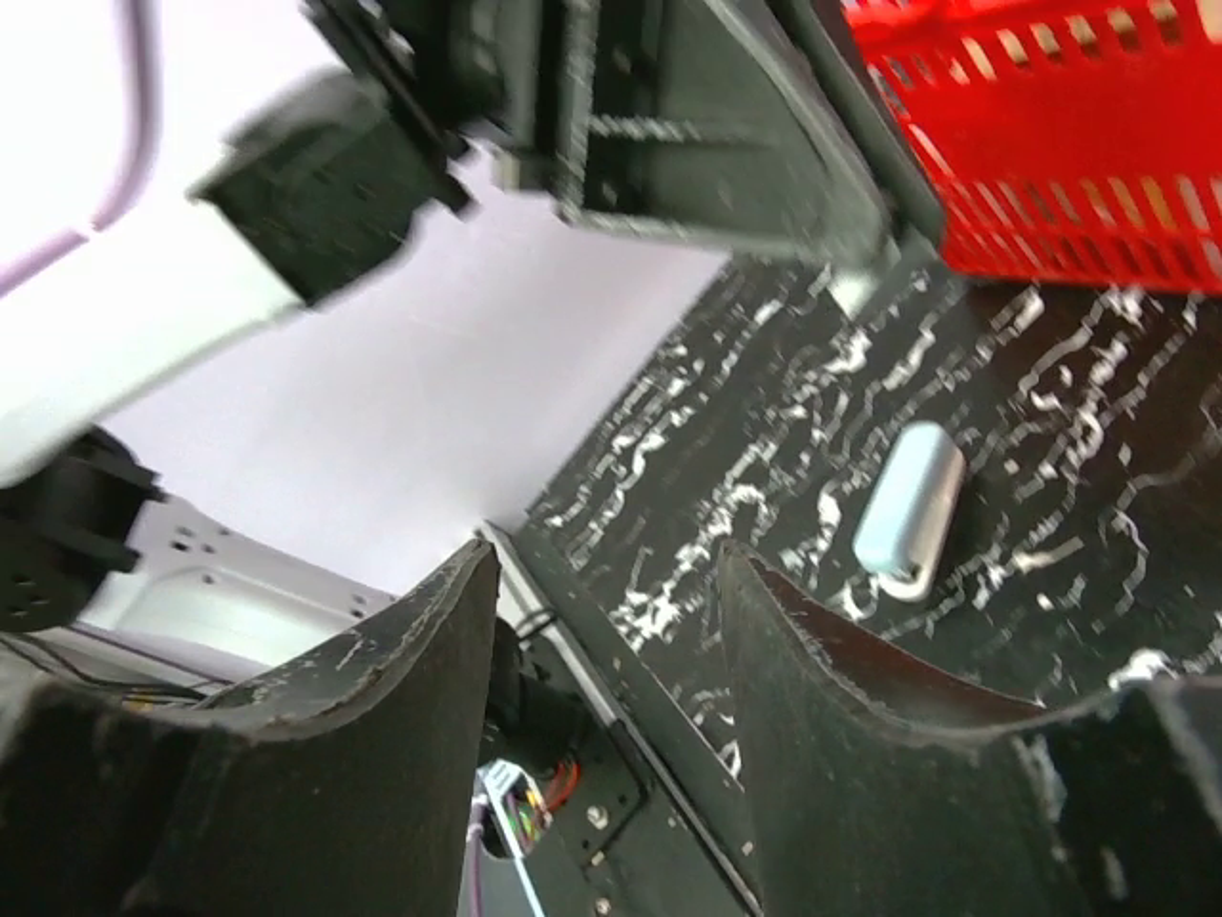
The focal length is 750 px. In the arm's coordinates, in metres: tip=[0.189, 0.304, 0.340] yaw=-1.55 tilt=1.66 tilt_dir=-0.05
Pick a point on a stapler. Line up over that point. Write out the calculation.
Stapler: pixel (907, 505)
Where the gripper would land: below the picture
Error right in the picture ~ -0.002 m
Error up in the picture ~ 0.205 m
Picture right, in the arm's axes = (cos(yaw), sin(yaw)) = (cos(-1.55), sin(-1.55)) = (0.021, -1.000)
Picture up, in the arm's axes = (-sin(yaw), cos(yaw)) = (1.000, 0.021)
Move = error right * picture right + error up * picture up = -0.002 * (0.021, -1.000) + 0.205 * (1.000, 0.021) = (0.205, 0.006) m
New position = tip + move = (0.189, 0.304) + (0.205, 0.006) = (0.394, 0.310) m
Length of the move = sqrt(0.205**2 + 0.006**2) = 0.205 m
Lined up to begin with (within 0.02 m)? 0.205 >= 0.02, so no
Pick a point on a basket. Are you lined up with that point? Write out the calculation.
Basket: pixel (1070, 134)
Where the gripper would land: below the picture
Error right in the picture ~ 0.159 m
Error up in the picture ~ 0.281 m
Picture right, in the arm's axes = (cos(yaw), sin(yaw)) = (cos(-1.55), sin(-1.55)) = (0.021, -1.000)
Picture up, in the arm's axes = (-sin(yaw), cos(yaw)) = (1.000, 0.021)
Move = error right * picture right + error up * picture up = 0.159 * (0.021, -1.000) + 0.281 * (1.000, 0.021) = (0.284, -0.153) m
New position = tip + move = (0.189, 0.304) + (0.284, -0.153) = (0.473, 0.151) m
Length of the move = sqrt(0.284**2 + (-0.153)**2) = 0.323 m
Lined up (within 0.02 m)? 0.323 >= 0.02, so no
